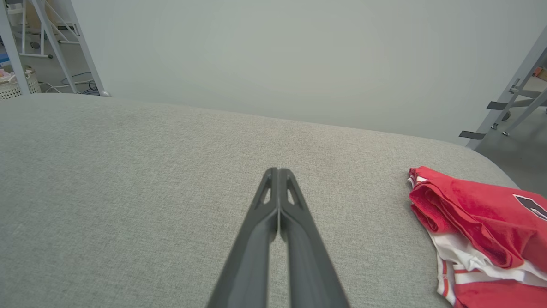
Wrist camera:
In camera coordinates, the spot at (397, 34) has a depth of 20.5in.
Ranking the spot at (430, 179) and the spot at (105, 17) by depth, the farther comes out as the spot at (105, 17).
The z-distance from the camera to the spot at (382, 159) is 14.7in.
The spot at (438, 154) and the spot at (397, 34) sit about 11.9in from each other.
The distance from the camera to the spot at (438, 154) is 16.0in.
